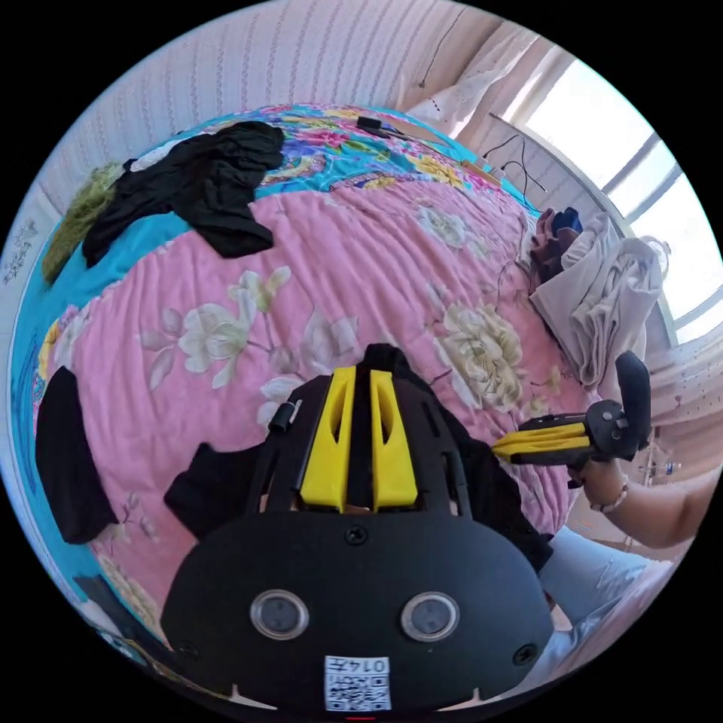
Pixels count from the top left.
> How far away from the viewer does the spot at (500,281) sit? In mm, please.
343 mm
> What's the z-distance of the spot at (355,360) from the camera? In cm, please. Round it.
24 cm
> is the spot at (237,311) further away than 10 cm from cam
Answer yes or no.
Yes
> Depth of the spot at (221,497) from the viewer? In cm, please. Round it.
15 cm
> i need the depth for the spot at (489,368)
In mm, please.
292 mm
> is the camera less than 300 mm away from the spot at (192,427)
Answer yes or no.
Yes
